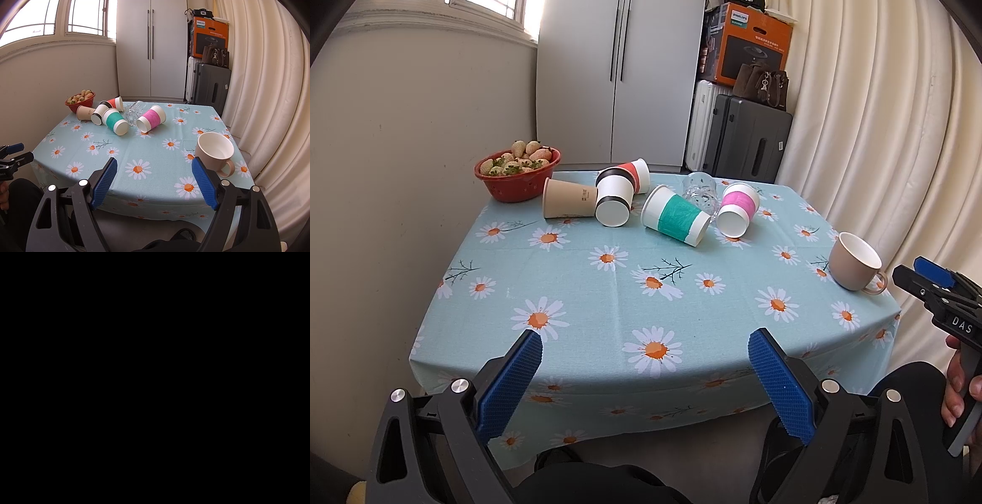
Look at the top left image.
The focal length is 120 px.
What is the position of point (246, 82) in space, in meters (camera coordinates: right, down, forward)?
(0.826, -0.409, 0.753)

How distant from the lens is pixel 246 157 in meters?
0.83

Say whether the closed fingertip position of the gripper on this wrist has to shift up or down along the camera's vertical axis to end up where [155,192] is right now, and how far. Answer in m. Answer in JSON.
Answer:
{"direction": "down", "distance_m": 0.105}

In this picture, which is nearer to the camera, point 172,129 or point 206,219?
point 206,219

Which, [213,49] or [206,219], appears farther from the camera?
[213,49]

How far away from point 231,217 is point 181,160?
11.03 inches

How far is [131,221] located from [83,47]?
141.8 cm

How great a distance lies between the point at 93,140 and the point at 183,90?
156.6cm

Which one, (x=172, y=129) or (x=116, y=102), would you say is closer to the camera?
(x=172, y=129)

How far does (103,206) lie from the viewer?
1.133 feet

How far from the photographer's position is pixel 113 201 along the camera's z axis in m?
0.27

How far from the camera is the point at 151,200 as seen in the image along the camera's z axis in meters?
0.23

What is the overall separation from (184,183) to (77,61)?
46.98 inches

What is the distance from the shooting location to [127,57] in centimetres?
145.8

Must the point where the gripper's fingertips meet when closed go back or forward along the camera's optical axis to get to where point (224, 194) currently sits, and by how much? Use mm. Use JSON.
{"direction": "back", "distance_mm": 70}

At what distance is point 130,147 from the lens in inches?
14.25

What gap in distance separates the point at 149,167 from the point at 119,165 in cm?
8.3

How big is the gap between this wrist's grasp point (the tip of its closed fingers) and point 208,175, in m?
0.06

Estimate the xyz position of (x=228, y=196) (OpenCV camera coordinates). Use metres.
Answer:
(0.049, 0.044, 0.057)

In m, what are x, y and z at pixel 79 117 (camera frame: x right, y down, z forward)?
(-0.336, -0.054, 0.462)

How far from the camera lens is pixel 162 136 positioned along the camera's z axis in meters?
0.40

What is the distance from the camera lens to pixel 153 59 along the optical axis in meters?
1.45

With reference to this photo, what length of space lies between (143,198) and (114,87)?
1732mm

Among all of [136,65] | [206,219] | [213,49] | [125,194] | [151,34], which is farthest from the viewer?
[136,65]

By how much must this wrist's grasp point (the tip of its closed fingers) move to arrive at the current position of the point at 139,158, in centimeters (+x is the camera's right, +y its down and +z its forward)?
(-4.1, 4.7, 19.4)

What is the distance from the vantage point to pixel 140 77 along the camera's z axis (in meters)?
1.63

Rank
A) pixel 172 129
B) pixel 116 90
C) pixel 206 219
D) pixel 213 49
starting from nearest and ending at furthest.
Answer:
pixel 206 219, pixel 172 129, pixel 213 49, pixel 116 90
